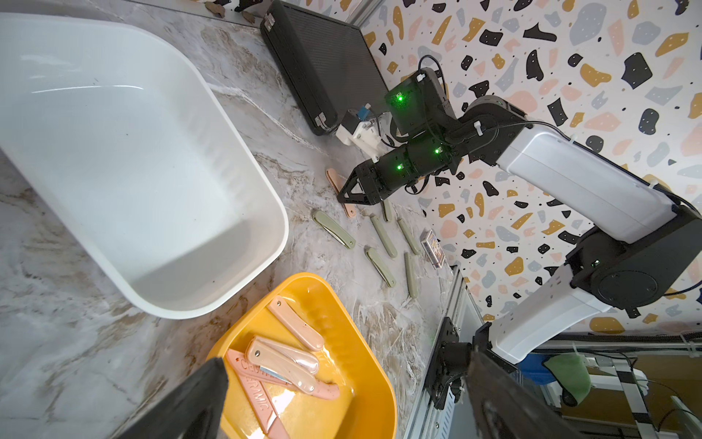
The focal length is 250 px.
Tell me by how much the spot at (385,362) is farther from the camera than the spot at (304,347). Answer in inches. No need to be exact. Leave out the unit. 4
closer to camera: the spot at (318,59) or the spot at (246,364)? spot at (246,364)
i need the depth for the spot at (278,206)
Answer in inches. No need to be exact. Leave out the unit. 11
How far is the spot at (354,305) from me, looking through this camera? Answer in inches. No need to be exact. Leave out the unit. 17
Along the viewing direction, how far away is the spot at (541,326)? Answer in inches. No need to be exact. Leave out the unit. 16
How far apart, point to point, are the spot at (385,362) and the spot at (246,364)? Answer in inches. No need to be exact. Leave out the unit. 10
